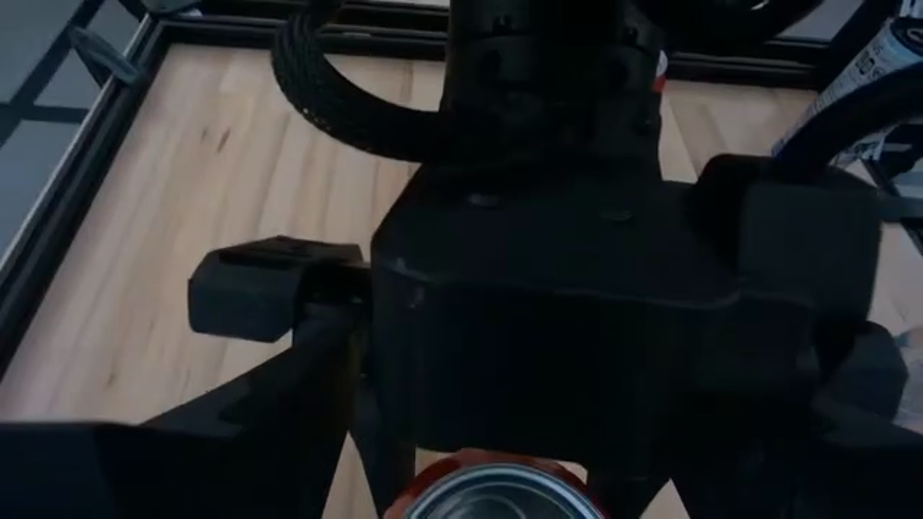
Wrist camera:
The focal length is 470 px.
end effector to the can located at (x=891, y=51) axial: 262 mm
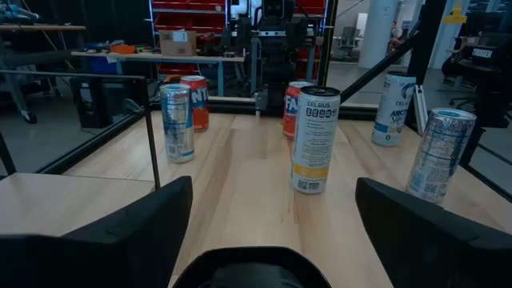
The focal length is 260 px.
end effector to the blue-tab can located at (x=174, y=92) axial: 346 mm
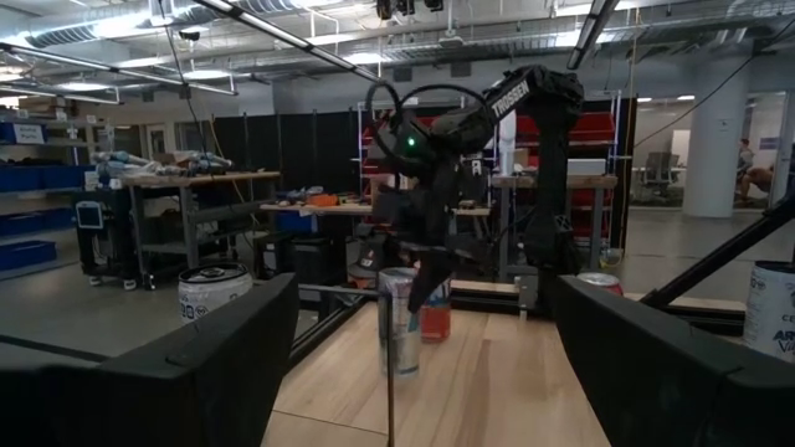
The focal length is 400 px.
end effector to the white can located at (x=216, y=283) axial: 183 mm
